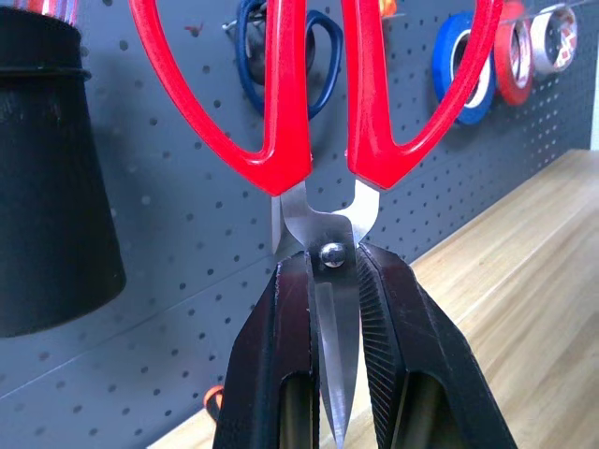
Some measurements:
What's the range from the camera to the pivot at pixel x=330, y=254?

Somewhere near 10 centimetres.

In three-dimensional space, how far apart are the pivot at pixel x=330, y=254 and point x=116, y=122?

Around 19 centimetres, point to point.

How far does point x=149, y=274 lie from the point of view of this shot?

It's 27 centimetres away.

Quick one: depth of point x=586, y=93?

Its depth is about 63 centimetres.

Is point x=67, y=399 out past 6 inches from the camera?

Yes.

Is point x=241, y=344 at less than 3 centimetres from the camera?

No.

